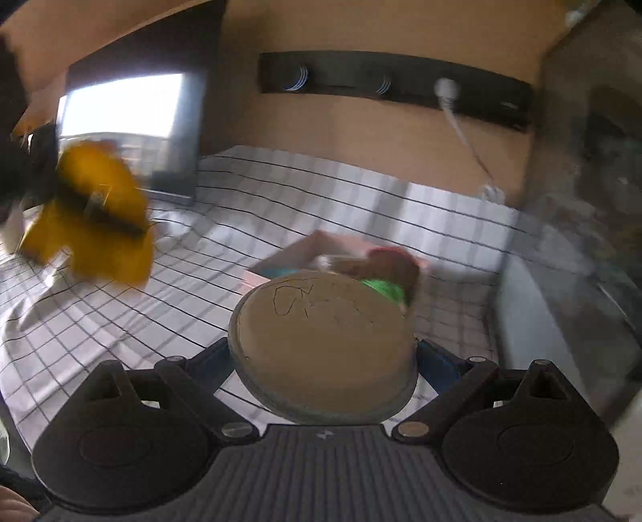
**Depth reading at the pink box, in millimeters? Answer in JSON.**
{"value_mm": 491}

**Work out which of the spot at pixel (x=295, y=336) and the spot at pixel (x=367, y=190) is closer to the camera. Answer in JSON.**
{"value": "spot at pixel (x=295, y=336)"}

